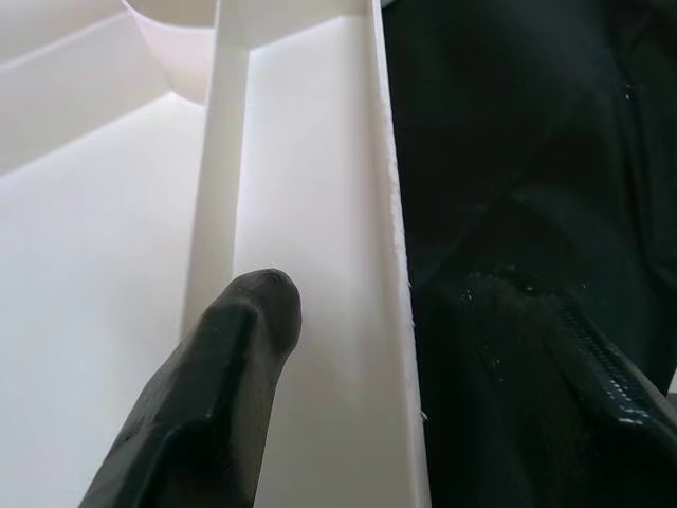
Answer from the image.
Q: am i right that the spot at pixel (348, 159) is further from camera than the spot at pixel (268, 412)
A: yep
Q: what depth is the spot at pixel (527, 366) at
(Unit: inches) Number only.
A: 2.8
Q: Depth-wise, how much farther is the spot at pixel (290, 149) than the spot at pixel (522, 316) in inches? Number only.
A: 4.3
Q: Checking: how far is the spot at pixel (259, 341) from my camera right now in inches? Number only.
A: 2.9
Q: What distance separates the spot at pixel (309, 159) from the camera in inches? Number only.
A: 7.0
Q: How far apart, point to point, are the spot at pixel (290, 149) and the spot at pixel (309, 159) in inches? Number only.
A: 0.4
